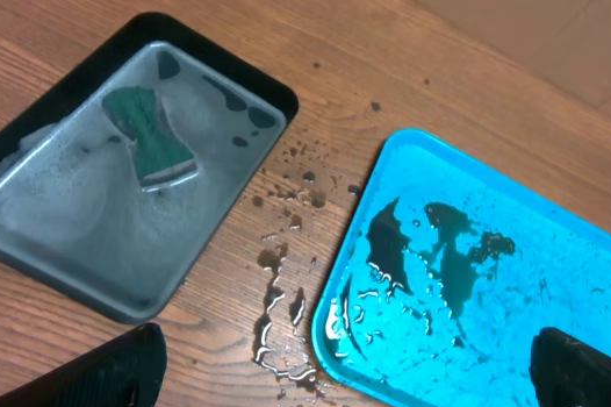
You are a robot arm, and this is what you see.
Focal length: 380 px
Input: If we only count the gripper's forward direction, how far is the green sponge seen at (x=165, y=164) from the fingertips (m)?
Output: 0.252
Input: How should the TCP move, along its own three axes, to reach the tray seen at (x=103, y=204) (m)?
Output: left by 0.217, down by 0.070, forward by 0.231
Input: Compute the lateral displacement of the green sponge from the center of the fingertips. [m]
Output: left by 0.165
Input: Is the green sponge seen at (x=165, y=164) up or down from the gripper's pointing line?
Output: down
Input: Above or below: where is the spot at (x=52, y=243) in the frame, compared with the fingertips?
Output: above
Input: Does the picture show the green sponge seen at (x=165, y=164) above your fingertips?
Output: yes
